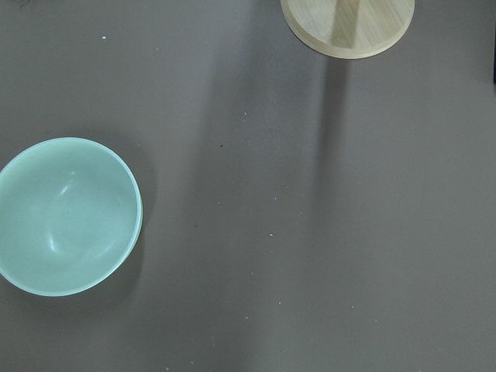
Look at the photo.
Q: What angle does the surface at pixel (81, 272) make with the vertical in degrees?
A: 31°.
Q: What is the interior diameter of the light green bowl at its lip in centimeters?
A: 12.9cm.
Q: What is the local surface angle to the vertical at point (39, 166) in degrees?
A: 27°.
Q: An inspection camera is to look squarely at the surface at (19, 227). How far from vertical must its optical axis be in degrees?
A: 57°.
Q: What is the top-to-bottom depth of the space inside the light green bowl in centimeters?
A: 4.8cm.
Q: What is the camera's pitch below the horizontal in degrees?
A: 78°.
